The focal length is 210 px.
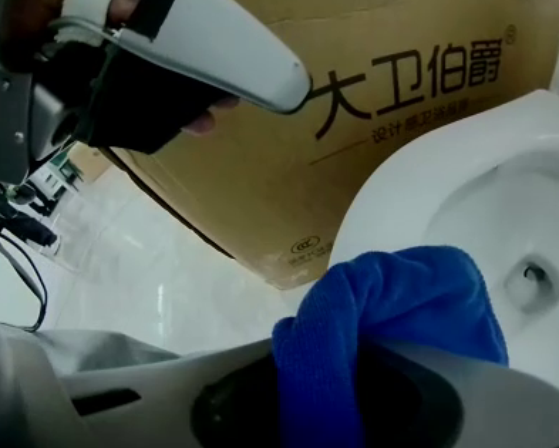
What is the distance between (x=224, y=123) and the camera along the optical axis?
0.775 ft

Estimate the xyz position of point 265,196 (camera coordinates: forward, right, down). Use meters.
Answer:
(0.324, -0.022, -0.040)

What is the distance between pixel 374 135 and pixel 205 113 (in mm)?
252

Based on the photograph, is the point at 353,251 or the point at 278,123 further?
the point at 278,123

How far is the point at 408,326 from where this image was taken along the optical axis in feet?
0.288

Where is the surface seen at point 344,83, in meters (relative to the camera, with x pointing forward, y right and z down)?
(0.219, 0.070, -0.168)

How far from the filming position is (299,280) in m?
0.537

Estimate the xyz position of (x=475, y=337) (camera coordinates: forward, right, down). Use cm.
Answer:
(7.5, 10.0, 6.2)

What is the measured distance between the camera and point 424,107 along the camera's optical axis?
0.248 m

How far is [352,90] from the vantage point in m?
0.226

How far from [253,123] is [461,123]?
0.230m

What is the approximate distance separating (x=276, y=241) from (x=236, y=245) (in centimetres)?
7.3

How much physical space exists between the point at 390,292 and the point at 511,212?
11.36 inches

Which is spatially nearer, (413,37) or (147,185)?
(413,37)

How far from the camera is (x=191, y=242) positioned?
2.654ft

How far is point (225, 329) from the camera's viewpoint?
0.615 m

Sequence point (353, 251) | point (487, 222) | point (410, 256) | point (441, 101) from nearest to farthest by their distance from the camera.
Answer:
1. point (410, 256)
2. point (353, 251)
3. point (487, 222)
4. point (441, 101)

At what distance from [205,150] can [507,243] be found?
1.448 ft

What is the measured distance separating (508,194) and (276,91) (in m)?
0.325

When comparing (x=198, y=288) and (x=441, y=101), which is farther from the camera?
(x=198, y=288)

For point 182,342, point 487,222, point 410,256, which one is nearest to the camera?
point 410,256

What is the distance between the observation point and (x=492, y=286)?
0.219 m

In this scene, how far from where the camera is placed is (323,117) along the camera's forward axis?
249 mm
